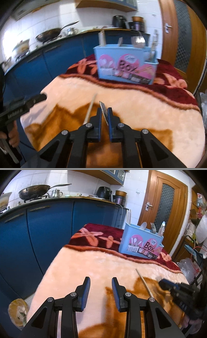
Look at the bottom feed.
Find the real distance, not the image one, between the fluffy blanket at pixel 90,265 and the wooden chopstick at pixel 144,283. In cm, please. Approx. 15.4 cm.
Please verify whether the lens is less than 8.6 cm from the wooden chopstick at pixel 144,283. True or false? False.
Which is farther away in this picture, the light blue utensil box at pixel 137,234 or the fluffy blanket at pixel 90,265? The light blue utensil box.
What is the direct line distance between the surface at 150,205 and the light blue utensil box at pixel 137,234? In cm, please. Approx. 133.7 cm.
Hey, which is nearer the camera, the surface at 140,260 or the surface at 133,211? The surface at 140,260.
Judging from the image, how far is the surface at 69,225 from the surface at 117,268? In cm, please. Approx. 59.9 cm.
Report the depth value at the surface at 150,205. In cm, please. Approx. 97.1 cm.
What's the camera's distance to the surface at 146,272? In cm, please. Approx. 22.1 cm.
